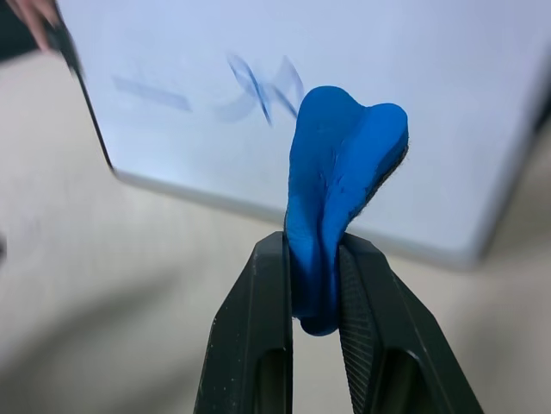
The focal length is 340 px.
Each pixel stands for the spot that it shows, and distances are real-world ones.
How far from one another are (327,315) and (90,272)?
8.23 inches

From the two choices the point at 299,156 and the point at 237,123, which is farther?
the point at 237,123

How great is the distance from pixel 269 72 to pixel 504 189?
0.137 meters

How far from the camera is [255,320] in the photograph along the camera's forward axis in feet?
0.206

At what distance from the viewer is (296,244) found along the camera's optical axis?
8.4 centimetres

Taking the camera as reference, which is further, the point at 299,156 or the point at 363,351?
the point at 299,156

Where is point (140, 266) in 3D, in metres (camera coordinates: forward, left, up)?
(0.237, 0.091, -0.042)

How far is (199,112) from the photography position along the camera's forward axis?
22.4 cm

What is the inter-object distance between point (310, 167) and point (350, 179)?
12mm

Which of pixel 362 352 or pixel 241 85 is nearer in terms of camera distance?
pixel 362 352

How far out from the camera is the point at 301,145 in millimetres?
100

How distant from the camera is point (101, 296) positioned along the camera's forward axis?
0.223m

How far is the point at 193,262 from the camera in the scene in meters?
0.234

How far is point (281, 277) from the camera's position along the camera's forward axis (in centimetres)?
7.0

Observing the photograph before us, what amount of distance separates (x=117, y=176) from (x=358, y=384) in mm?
292

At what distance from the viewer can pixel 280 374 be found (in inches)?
2.37

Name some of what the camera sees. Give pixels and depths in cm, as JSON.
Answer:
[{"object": "pinched bright blue eraser", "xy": [339, 189], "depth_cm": 9.3}]

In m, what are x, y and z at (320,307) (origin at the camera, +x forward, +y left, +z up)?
(0.084, -0.012, -0.025)
